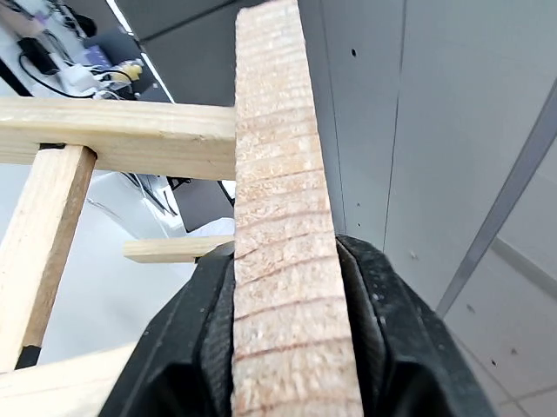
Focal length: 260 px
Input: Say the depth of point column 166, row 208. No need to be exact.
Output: 96cm
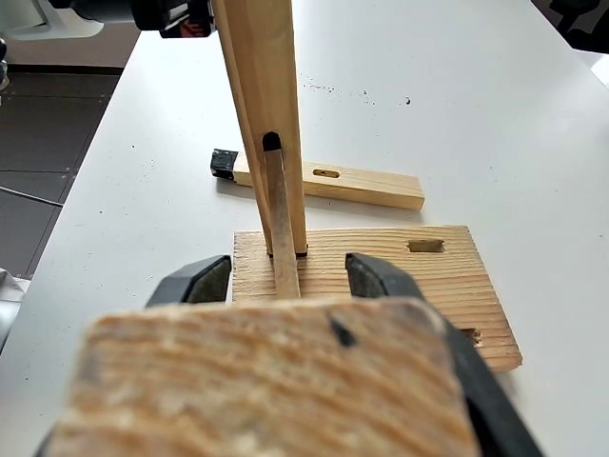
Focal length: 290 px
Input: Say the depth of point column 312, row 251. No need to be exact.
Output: 25cm
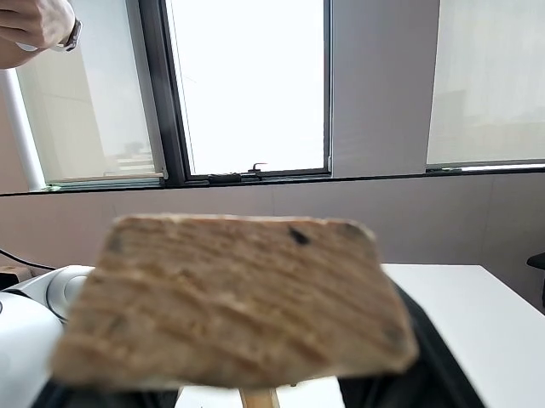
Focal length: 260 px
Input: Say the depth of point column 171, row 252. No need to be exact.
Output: 6cm
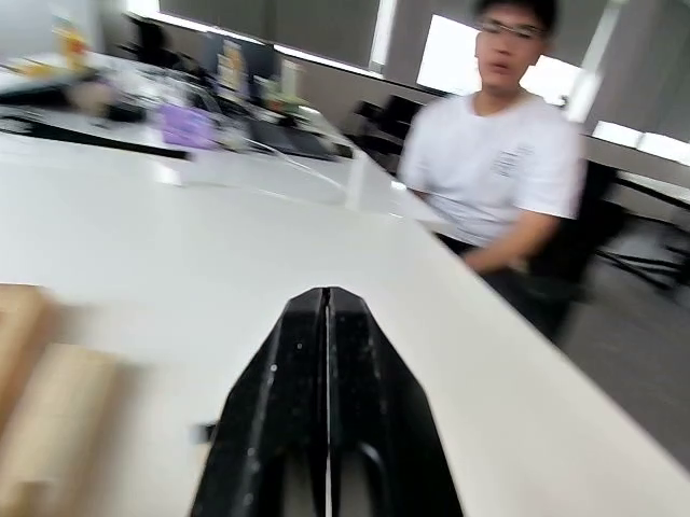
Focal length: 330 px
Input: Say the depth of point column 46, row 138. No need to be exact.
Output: 57cm
